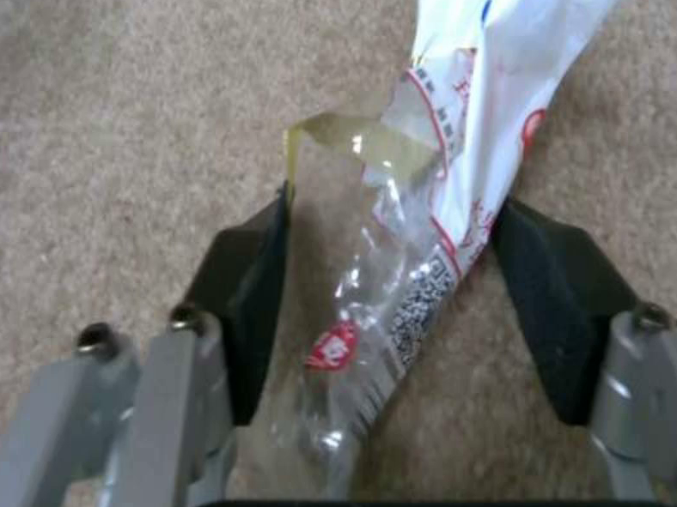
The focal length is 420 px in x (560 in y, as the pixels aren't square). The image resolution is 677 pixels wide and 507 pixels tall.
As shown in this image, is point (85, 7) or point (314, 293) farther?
point (85, 7)

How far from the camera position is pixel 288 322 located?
12.3cm

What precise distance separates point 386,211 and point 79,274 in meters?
0.11

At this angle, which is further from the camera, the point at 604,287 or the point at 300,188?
the point at 300,188

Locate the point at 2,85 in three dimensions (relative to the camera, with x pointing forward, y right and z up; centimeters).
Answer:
(17.6, -13.6, 5.1)

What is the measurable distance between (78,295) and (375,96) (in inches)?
4.55

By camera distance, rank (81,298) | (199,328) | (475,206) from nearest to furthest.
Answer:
(199,328) < (475,206) < (81,298)

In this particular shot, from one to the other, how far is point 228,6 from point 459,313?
0.421ft

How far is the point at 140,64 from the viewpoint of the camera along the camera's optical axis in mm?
170

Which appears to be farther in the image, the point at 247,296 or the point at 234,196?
the point at 234,196

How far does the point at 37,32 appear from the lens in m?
0.18

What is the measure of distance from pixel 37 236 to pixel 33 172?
2.1cm

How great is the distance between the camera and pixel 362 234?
0.12m

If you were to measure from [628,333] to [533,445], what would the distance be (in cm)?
5.4

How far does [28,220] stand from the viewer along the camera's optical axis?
15.8 centimetres

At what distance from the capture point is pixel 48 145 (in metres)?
0.17

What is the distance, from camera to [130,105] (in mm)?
166

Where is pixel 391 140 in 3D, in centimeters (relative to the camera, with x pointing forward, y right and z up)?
(12.1, 1.5, 2.5)

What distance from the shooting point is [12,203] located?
161mm

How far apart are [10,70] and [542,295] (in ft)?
0.69

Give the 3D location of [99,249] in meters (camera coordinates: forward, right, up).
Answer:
(0.152, -0.083, 0.001)

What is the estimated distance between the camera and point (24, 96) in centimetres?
17.4

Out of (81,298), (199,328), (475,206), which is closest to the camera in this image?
(199,328)
